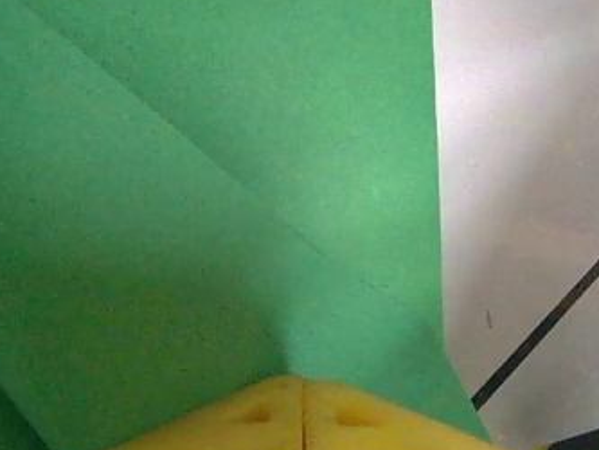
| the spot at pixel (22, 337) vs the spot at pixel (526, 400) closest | the spot at pixel (22, 337) |
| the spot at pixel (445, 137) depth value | 12cm |
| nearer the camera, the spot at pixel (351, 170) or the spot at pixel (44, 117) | the spot at pixel (44, 117) |
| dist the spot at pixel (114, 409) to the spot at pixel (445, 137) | 7cm |
